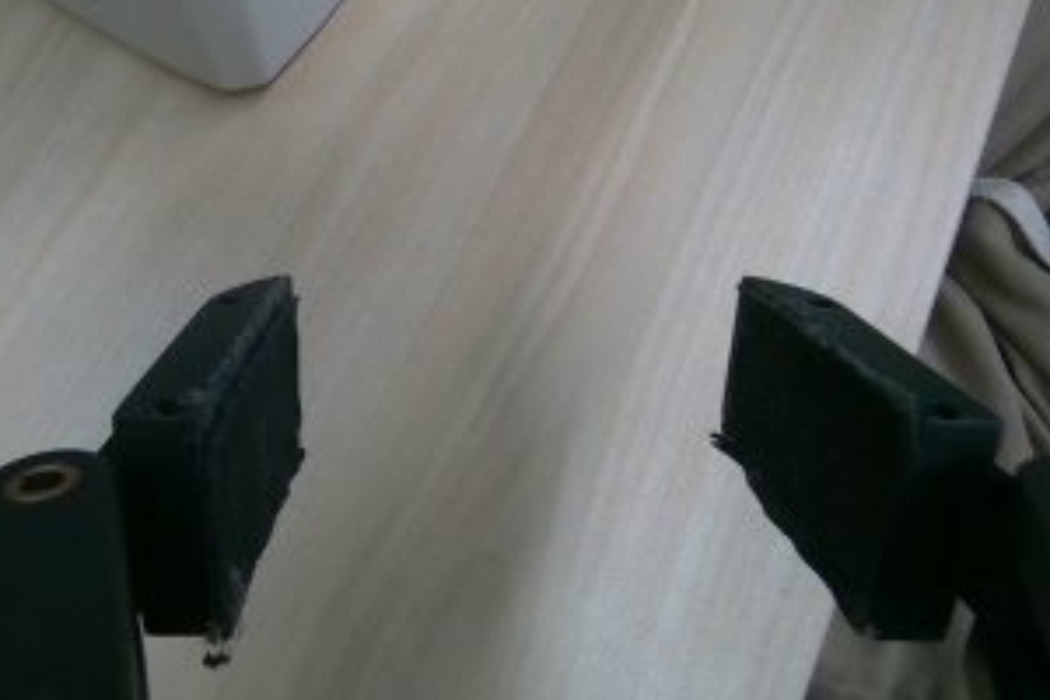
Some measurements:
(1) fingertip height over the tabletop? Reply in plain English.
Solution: The drop is 60mm.
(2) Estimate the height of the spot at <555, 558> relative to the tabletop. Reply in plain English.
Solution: It's 0mm up.
